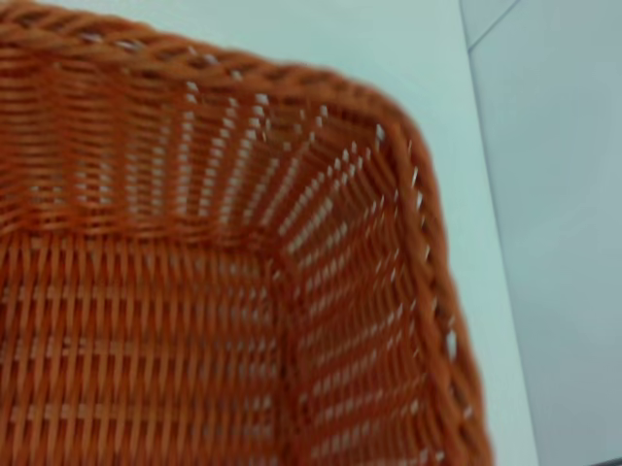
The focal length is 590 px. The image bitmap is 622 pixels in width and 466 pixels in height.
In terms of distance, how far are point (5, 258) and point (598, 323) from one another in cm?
32.8

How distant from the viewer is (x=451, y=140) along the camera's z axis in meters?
0.482

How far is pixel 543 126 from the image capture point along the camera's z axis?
1.458 ft

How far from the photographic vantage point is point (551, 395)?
1.209 feet

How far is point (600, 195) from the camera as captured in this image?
1.246 ft

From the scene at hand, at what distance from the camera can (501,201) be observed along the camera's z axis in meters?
0.460

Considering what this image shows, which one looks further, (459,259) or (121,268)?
(459,259)

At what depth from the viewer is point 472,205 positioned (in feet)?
1.492

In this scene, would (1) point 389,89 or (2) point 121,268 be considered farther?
(1) point 389,89

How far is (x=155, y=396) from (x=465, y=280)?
0.737ft

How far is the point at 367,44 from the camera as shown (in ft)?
1.596

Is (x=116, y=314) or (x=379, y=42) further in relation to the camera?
(x=379, y=42)

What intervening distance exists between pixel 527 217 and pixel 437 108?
0.124m

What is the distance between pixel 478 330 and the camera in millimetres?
391

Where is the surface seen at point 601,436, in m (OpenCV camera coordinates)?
(0.159, 0.114, 0.334)

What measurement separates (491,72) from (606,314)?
25.7cm

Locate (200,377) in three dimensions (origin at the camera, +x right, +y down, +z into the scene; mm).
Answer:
(-58, 71, 295)

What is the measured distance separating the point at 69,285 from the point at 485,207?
12.19 inches

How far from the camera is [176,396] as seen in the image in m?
0.285

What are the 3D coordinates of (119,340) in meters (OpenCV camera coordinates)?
(-0.096, 0.051, 0.285)

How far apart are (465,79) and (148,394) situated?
40.0 cm
